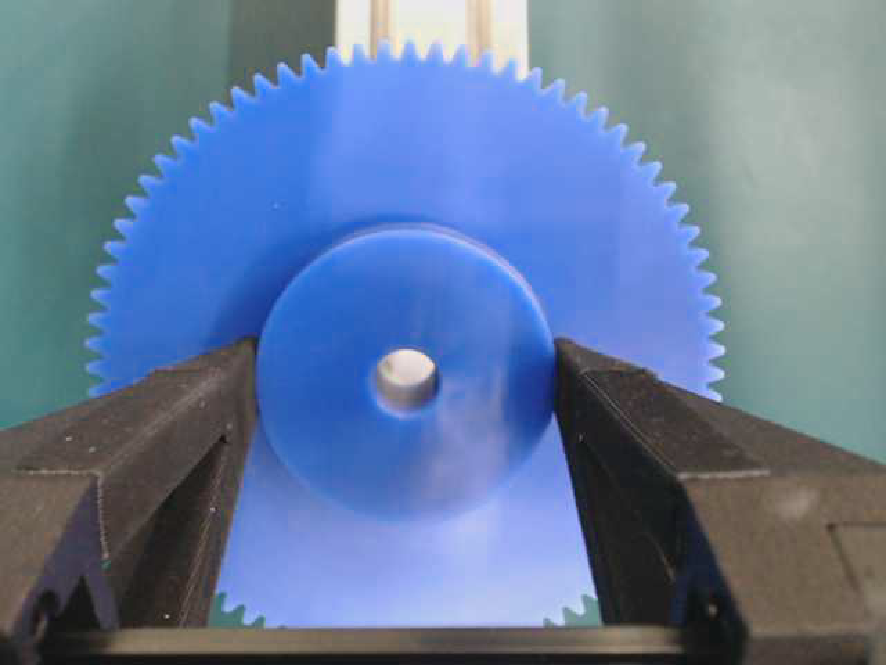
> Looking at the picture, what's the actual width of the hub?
2.1 in
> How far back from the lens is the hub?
6.2 in
